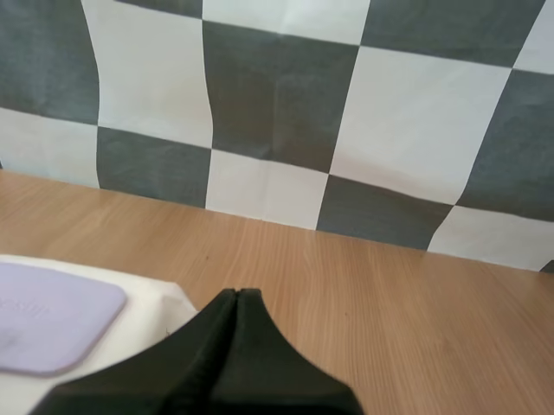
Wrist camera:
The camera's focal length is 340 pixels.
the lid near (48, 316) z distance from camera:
7.1 inches
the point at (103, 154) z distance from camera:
17.5 inches
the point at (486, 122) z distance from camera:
13.9 inches
